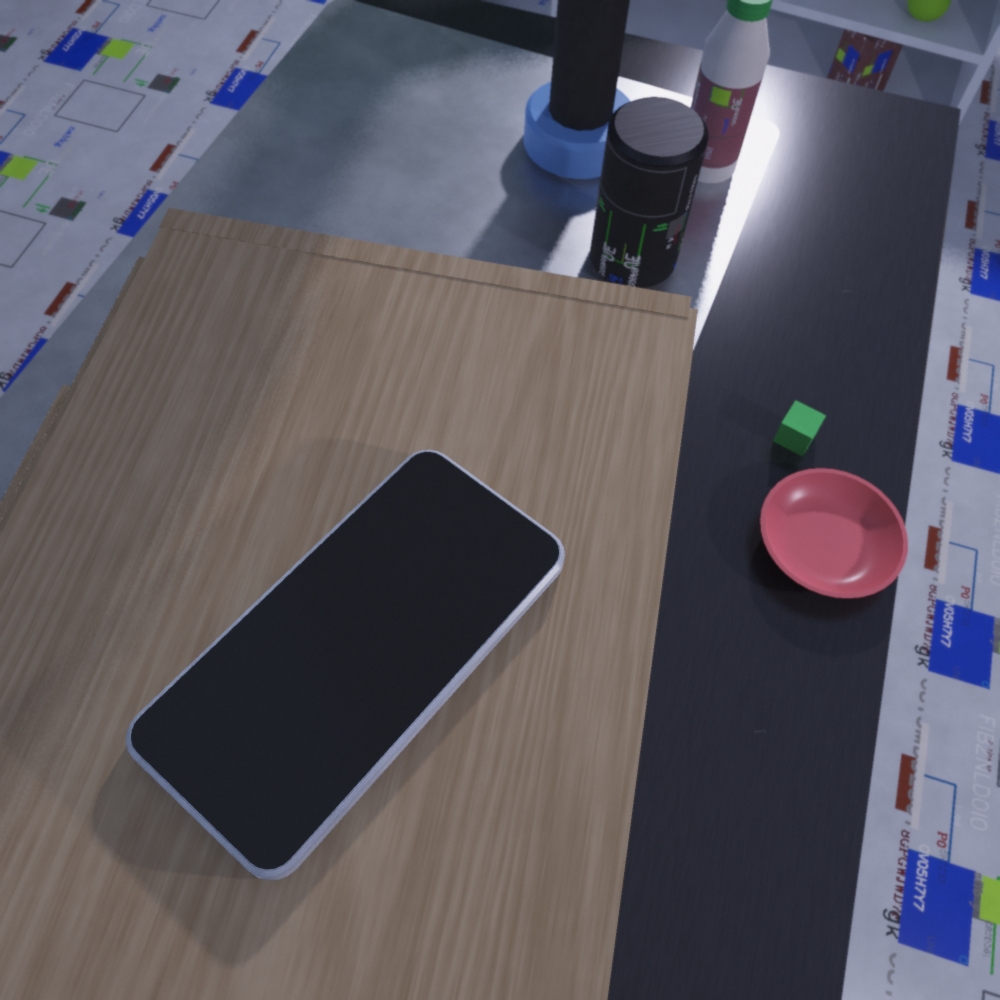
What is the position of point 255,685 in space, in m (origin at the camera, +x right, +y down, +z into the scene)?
(-0.077, 0.059, 0.310)

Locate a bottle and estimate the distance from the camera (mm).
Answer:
(731,83), 709 mm

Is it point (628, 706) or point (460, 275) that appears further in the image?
point (460, 275)

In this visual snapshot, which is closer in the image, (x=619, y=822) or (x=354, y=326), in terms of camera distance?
(x=619, y=822)

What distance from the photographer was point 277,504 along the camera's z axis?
353 millimetres

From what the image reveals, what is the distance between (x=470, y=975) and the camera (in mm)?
278

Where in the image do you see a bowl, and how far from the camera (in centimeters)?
[834,533], 62.7 centimeters

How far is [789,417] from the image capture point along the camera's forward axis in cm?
65.0

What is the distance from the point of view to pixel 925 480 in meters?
1.52

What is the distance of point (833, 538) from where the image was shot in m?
0.62

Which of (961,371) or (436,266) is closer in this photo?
(436,266)

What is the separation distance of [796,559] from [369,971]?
0.42 m

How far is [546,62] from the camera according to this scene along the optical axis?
2.815 ft

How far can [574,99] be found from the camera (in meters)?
0.74

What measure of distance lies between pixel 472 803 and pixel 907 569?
129.1 cm

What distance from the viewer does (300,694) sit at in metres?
0.31

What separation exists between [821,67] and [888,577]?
1436 millimetres

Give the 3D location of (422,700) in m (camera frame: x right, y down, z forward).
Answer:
(-0.024, 0.063, 0.310)

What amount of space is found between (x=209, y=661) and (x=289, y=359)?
0.422 feet
